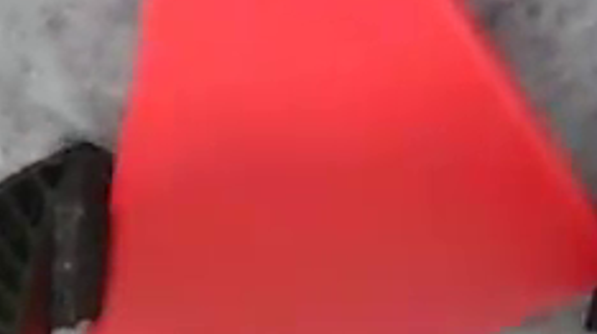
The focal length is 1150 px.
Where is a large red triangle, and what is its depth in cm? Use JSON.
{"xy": [348, 202], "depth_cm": 10.7}
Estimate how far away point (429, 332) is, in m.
0.115
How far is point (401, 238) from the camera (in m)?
0.109
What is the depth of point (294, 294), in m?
0.112
